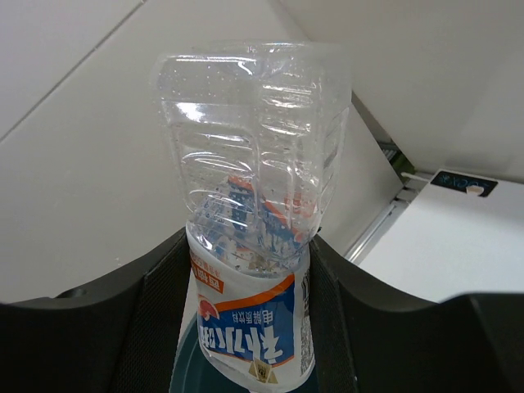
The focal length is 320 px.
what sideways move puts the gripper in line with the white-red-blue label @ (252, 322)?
Right: 0.3 cm.
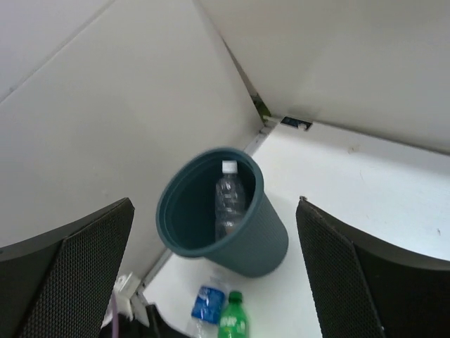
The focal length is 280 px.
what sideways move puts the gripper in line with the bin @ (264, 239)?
Right: 7.9 cm.
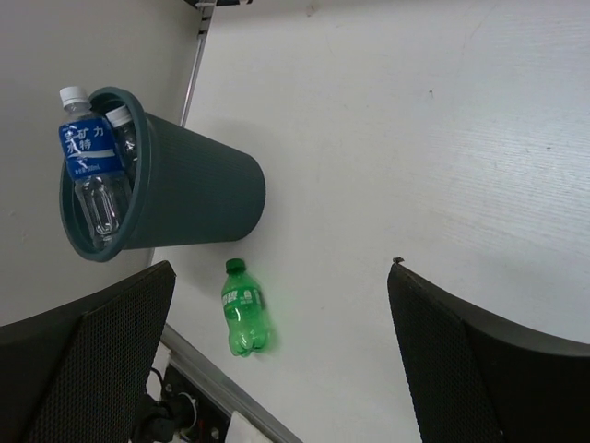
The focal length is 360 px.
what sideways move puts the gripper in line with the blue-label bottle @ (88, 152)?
Left: 26.4 cm.
